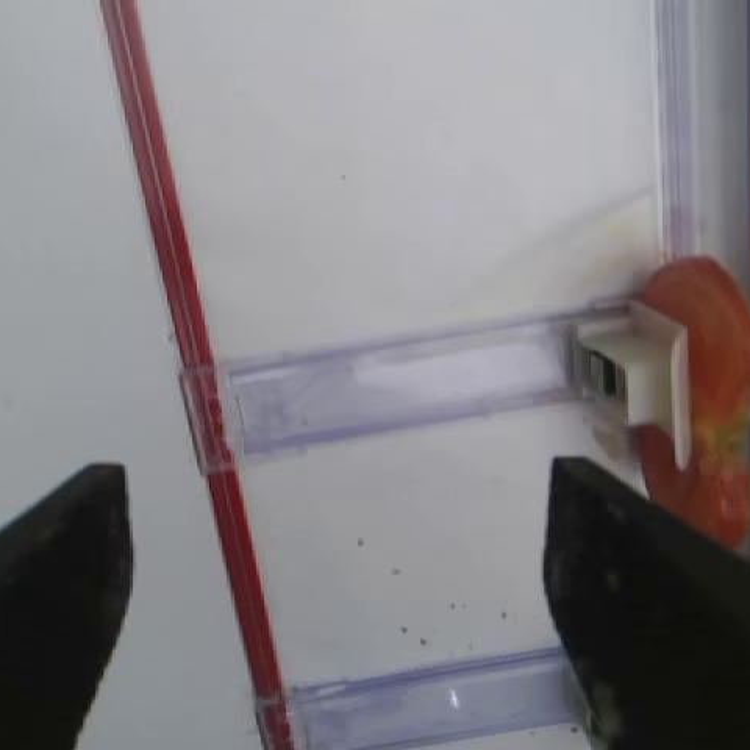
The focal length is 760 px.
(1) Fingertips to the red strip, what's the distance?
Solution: 17.3 centimetres from the fingertips.
